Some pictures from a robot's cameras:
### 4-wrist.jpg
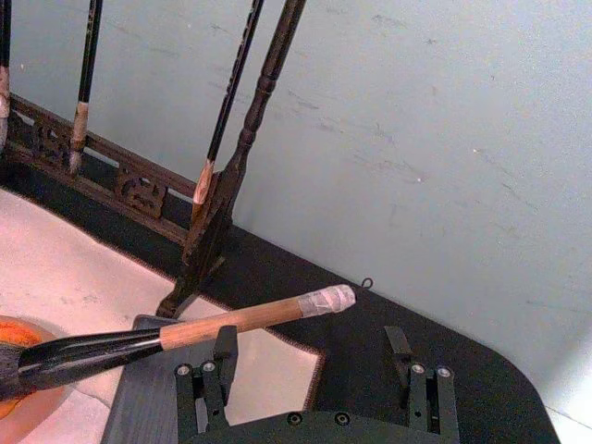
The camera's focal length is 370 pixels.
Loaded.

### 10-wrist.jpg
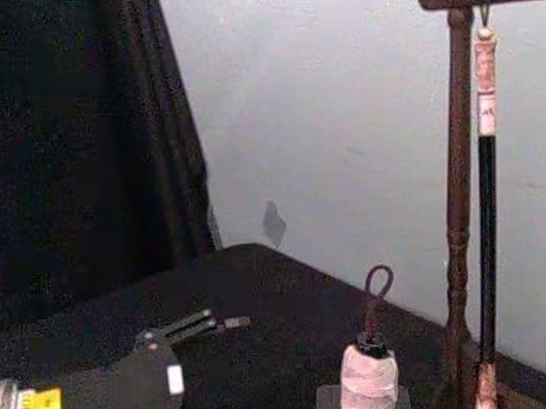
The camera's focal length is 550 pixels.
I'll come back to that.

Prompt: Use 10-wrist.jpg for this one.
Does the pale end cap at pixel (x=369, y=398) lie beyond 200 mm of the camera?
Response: nope

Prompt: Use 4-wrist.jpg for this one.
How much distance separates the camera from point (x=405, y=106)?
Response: about 388 mm

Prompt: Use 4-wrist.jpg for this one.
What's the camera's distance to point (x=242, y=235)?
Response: about 474 mm

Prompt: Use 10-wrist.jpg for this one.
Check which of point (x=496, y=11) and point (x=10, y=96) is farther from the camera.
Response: point (x=10, y=96)

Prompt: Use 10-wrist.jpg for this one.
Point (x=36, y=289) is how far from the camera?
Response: about 876 mm

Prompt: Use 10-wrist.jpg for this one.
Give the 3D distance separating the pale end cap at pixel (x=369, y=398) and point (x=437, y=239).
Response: about 452 mm

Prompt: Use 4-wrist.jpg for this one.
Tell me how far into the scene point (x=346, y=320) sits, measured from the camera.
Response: about 398 mm

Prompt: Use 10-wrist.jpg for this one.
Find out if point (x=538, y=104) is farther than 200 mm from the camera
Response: yep

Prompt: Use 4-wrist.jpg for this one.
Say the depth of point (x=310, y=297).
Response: about 218 mm

